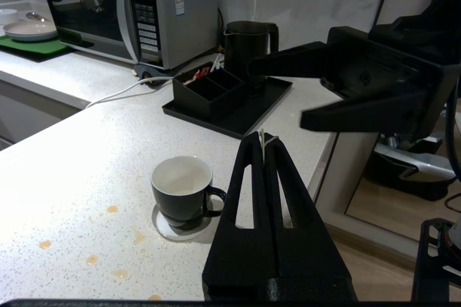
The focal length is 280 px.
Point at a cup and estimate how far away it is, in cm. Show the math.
Location: (180, 178)
Edge pixels: (168, 159), (202, 218)
Size in pixels = sqrt((202 - 168)^2 + (218 - 159)^2) = 68 px
True size ≈ 10.8 cm
Depth = focal length * true size / size in pixels = 280 * 10.8 / 68 = 44.5 cm
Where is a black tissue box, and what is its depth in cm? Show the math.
Location: (211, 96)
Edge pixels: (179, 75), (237, 108)
Size in pixels = sqrt((237 - 179)^2 + (108 - 75)^2) = 67 px
True size ≈ 17.0 cm
Depth = focal length * true size / size in pixels = 280 * 17.0 / 67 = 71.0 cm
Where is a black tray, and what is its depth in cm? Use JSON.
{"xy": [235, 124], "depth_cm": 69.6}
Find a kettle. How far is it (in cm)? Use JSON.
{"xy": [247, 34], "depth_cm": 71.3}
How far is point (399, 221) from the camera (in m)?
1.62
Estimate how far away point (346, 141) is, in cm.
111.4
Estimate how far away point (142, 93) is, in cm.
80.8
